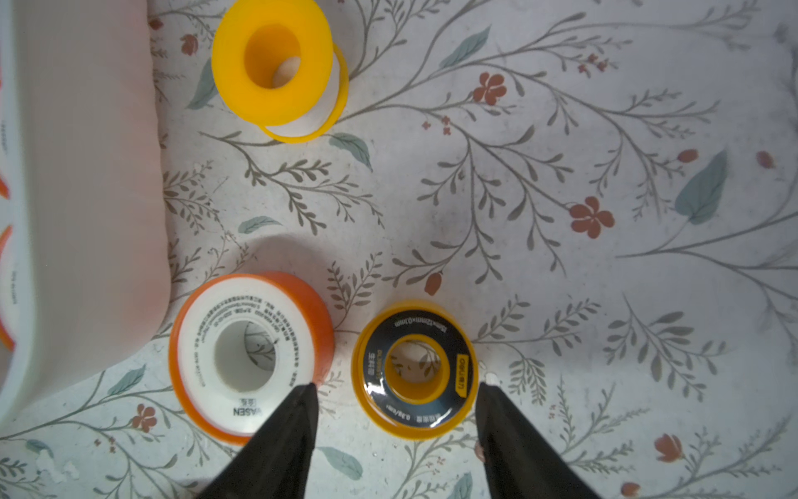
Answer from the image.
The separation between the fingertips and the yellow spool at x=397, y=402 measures 1.5 inches.
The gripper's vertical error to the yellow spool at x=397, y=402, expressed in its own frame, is 1.2 inches down.
